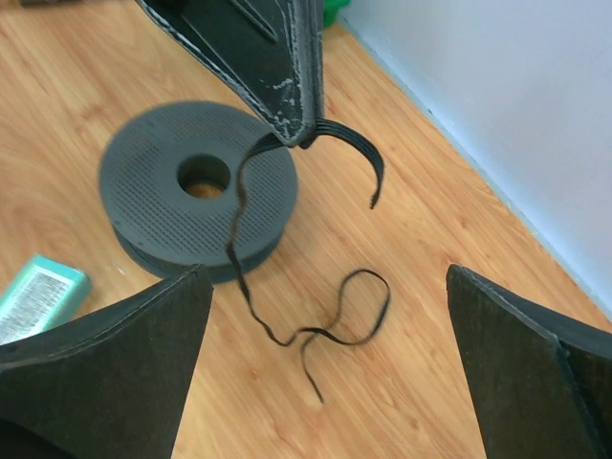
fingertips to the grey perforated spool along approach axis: 26 cm
